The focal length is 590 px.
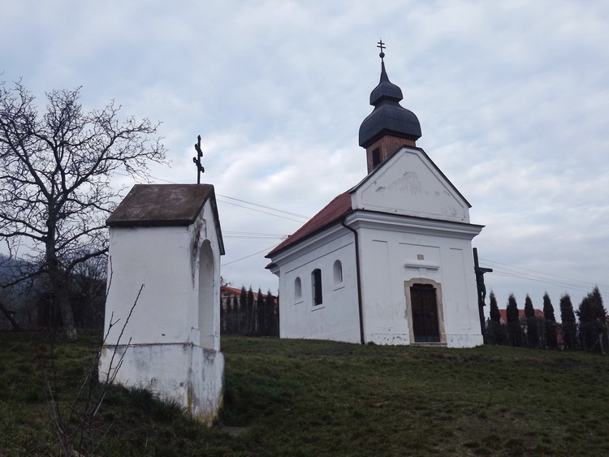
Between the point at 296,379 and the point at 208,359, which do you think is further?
the point at 296,379

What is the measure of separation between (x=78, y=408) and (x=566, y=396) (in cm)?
908

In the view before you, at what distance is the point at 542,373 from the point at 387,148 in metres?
11.7

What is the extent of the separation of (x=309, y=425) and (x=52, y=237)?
30.1 feet

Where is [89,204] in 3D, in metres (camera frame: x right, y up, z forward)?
(-5.49, 0.60, 15.03)

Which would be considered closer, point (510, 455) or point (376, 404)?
point (510, 455)

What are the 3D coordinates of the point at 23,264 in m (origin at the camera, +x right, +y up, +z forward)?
(-6.87, -0.87, 14.37)

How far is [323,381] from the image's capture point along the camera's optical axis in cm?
1158

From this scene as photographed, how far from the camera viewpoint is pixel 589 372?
1550 centimetres

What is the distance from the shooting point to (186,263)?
319 inches

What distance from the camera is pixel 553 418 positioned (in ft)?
29.8

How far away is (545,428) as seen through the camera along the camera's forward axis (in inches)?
329

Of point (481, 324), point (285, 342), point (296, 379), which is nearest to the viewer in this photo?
point (296, 379)

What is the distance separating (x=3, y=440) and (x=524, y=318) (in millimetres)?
30957

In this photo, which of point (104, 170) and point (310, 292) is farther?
point (310, 292)

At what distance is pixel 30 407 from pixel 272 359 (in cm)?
753

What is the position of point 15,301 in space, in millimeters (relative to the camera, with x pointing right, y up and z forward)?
(-11172, -2828, 22766)

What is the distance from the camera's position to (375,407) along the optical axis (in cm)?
954

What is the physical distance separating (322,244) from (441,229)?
14.9 ft

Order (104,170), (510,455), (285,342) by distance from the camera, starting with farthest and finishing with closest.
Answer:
1. (285,342)
2. (104,170)
3. (510,455)

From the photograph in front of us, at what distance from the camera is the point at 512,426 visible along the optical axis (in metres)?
8.39

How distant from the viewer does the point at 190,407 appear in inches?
294

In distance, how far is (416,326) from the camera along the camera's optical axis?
20.8m
